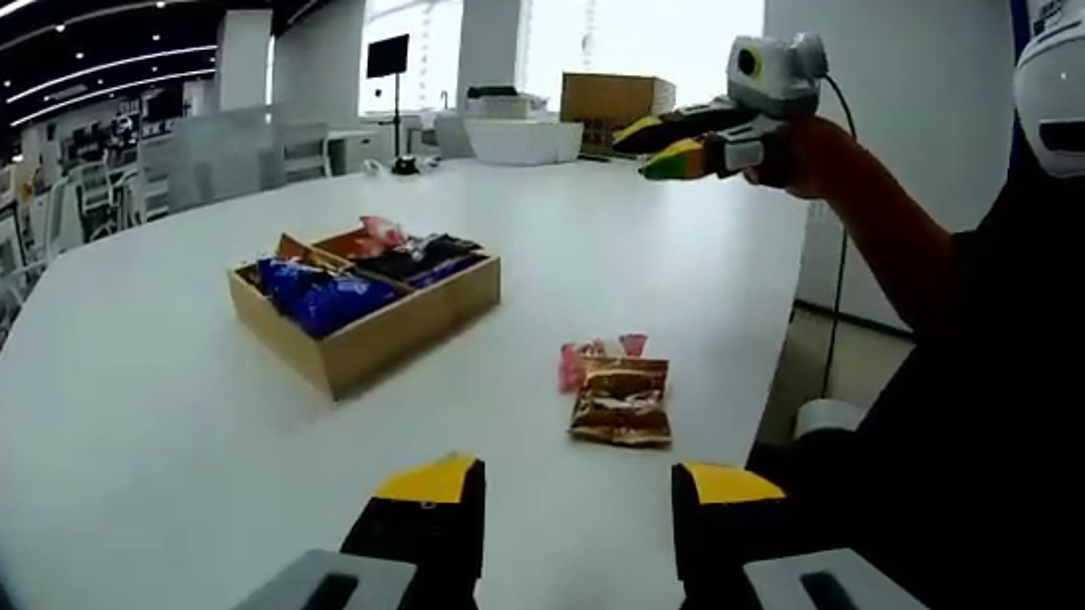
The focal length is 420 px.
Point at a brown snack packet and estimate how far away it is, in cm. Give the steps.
Pixel: (617, 412)
Edge pixels: (576, 399), (662, 403)
Size in the image = √((662 − 576)² + (403 − 399)²) = 86 px
Physical size ≈ 5.6 cm
Depth = focal length × physical size / size in the image = 420 × 5.6 / 86 = 27.3 cm
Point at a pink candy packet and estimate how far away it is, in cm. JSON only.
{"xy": [630, 344], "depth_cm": 30.6}
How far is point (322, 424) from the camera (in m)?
0.220
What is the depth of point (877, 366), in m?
1.644
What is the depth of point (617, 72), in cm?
246.8
